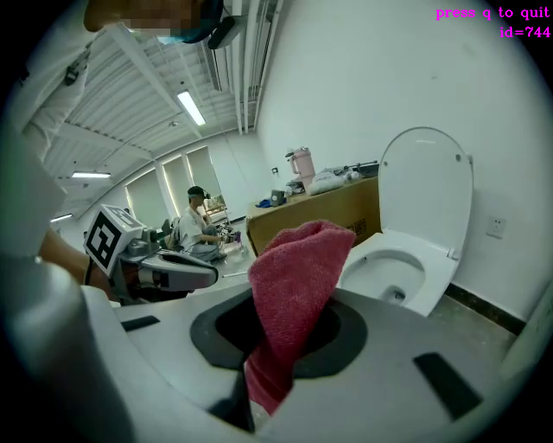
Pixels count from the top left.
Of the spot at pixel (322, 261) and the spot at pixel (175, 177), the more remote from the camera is the spot at pixel (175, 177).
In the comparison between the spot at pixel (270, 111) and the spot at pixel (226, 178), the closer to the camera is the spot at pixel (270, 111).
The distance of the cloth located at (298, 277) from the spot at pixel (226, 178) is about 4.1 m.
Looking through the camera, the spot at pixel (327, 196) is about 0.5 m away.
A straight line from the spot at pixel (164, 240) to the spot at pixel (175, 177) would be 2.1 m long.
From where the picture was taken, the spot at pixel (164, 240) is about 2.4 m away.
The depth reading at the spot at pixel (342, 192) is 0.5 m.
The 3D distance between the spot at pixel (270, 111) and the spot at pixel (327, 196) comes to 2.3 m.
